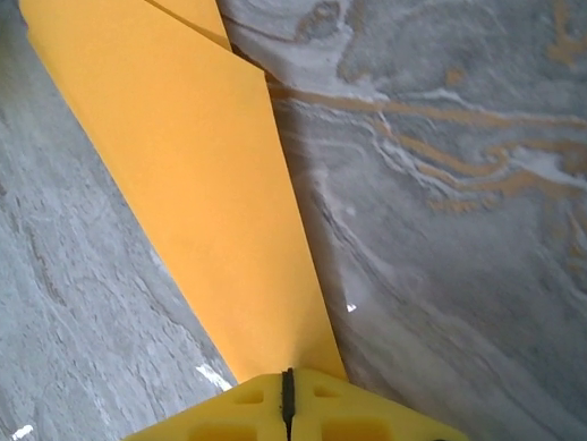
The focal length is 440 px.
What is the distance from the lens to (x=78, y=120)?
0.438 ft

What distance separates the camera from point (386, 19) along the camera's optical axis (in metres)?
0.07

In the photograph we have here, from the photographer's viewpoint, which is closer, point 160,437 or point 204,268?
point 160,437

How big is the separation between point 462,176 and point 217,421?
2.18 inches

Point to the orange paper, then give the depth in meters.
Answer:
[190,159], 0.102 meters

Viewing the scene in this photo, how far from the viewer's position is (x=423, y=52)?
7.2 cm

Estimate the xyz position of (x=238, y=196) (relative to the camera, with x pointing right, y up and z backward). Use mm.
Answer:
(-12, 5, -95)

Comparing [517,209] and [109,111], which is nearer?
[517,209]

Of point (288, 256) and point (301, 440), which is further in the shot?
point (288, 256)

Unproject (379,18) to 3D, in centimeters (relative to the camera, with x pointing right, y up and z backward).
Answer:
(1.4, 3.4, -7.5)

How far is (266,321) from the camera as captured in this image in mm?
95

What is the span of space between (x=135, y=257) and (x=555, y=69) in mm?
108

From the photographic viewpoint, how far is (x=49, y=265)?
0.16m

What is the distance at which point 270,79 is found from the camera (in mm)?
90

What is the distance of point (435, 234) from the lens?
74 millimetres

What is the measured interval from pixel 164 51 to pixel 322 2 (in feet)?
0.13

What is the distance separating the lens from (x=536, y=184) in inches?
2.55

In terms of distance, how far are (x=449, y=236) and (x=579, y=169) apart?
0.02 meters
